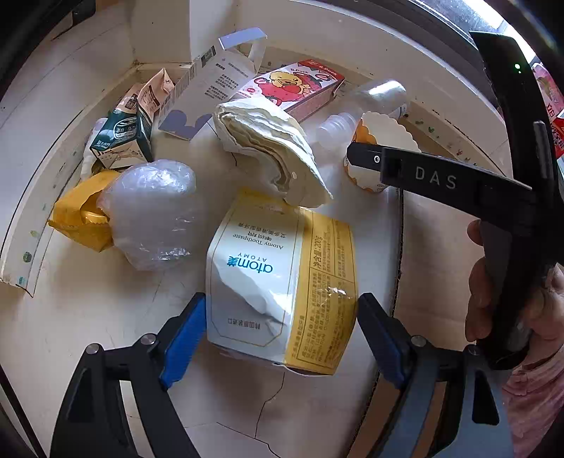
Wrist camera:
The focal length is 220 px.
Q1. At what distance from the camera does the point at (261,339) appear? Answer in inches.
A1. 3.7 in

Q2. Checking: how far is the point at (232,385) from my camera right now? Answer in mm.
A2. 110 mm

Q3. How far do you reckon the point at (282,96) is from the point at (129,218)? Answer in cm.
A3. 14.8 cm

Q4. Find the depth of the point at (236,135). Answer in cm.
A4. 10.4 cm

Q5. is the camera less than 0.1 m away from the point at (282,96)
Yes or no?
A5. no

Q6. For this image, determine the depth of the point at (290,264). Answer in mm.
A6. 112 mm

